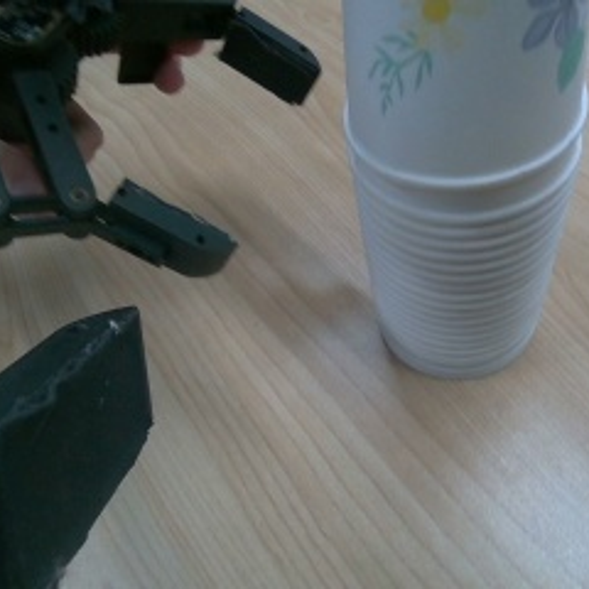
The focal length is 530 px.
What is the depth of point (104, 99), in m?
0.397
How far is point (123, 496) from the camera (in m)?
0.219
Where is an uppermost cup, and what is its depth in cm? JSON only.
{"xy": [462, 67], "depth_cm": 11.6}
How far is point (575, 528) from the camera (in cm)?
19.0
